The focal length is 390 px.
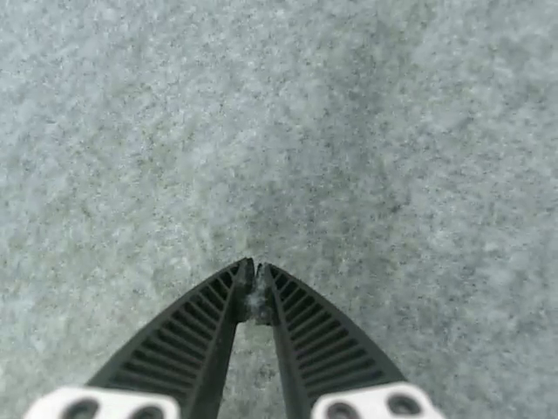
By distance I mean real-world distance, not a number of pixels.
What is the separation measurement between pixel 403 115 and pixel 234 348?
12.1cm

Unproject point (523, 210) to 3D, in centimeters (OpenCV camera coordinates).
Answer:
(9.0, 0.0, 15.1)

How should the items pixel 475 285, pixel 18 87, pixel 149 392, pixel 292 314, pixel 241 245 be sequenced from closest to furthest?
pixel 149 392 → pixel 292 314 → pixel 475 285 → pixel 241 245 → pixel 18 87

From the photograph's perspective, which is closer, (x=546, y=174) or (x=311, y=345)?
(x=311, y=345)

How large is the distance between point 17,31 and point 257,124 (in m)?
0.164

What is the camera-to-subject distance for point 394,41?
0.578 ft

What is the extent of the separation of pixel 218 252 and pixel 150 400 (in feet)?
0.325

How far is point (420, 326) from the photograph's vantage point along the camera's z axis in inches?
5.89

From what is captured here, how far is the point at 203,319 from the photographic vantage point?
107 mm

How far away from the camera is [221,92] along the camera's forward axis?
0.189 meters

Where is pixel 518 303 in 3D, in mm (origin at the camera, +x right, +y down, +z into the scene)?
(85, 34, 145)

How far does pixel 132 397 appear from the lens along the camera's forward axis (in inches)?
2.93

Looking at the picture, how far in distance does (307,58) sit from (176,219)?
9.6 cm

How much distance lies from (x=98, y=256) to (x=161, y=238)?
0.106ft

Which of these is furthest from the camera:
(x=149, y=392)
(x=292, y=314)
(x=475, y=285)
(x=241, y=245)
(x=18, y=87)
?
(x=18, y=87)

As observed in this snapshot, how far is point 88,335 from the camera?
0.581 feet

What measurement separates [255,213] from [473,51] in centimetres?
11.6

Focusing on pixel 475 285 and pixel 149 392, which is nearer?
pixel 149 392

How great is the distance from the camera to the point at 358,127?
171 millimetres

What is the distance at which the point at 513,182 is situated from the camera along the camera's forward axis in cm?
15.3

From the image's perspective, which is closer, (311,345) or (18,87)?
(311,345)

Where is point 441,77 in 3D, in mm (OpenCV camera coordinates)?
(66, -57, 168)

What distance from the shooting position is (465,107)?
0.163 metres
